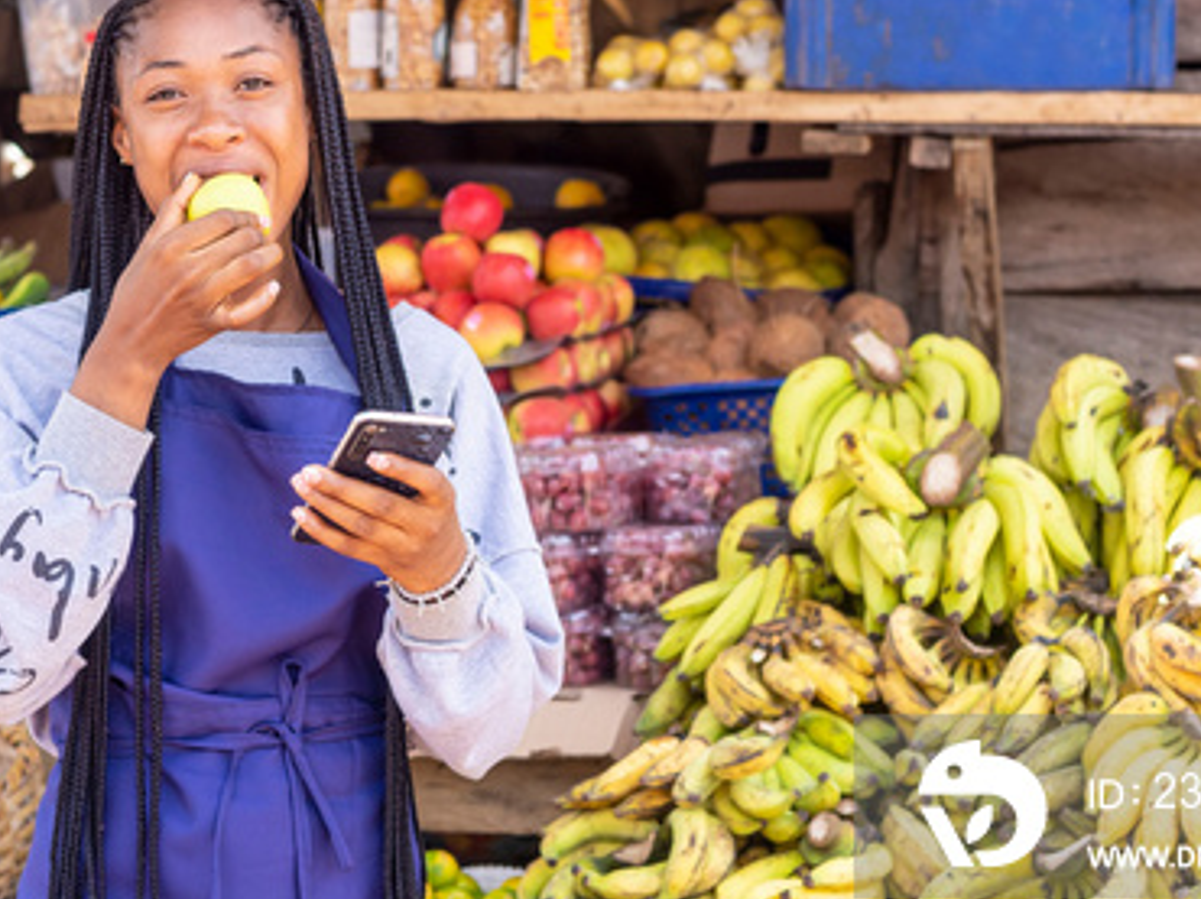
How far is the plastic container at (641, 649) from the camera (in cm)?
345.6
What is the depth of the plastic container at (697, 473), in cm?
359.2
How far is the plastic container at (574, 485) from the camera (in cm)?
353.9
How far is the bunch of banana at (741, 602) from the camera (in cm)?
312.7
